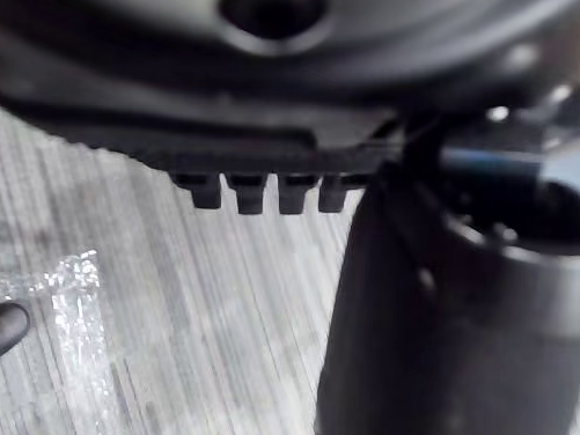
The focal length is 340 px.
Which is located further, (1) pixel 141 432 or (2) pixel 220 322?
(2) pixel 220 322

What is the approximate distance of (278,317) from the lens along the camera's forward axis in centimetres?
77.5

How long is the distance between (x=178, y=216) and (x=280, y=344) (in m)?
0.356

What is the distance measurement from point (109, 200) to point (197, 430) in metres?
0.454

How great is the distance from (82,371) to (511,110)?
2.170 ft

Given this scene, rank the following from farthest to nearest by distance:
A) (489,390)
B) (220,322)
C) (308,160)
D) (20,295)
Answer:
(220,322)
(20,295)
(308,160)
(489,390)

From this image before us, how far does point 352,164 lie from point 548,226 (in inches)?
1.35

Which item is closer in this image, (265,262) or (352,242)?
(352,242)

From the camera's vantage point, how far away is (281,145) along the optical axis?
0.061m

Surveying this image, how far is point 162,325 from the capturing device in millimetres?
622

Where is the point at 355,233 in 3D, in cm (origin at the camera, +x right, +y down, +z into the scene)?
(1.2, 0.3, 6.3)

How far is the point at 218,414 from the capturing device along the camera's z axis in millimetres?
661

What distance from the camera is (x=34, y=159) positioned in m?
0.567

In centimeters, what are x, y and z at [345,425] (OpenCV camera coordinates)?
(1.0, 3.7, 6.2)

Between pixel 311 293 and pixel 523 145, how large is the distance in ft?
2.689

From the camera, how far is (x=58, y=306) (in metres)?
0.554

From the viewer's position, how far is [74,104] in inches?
1.96

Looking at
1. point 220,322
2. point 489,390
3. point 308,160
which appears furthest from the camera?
point 220,322

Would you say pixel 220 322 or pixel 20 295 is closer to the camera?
pixel 20 295

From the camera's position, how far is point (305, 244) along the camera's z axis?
0.865 metres

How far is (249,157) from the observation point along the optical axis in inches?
2.76

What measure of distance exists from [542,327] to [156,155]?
70 mm

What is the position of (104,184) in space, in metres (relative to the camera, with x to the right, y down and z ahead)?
(-0.338, -0.059, 0.621)
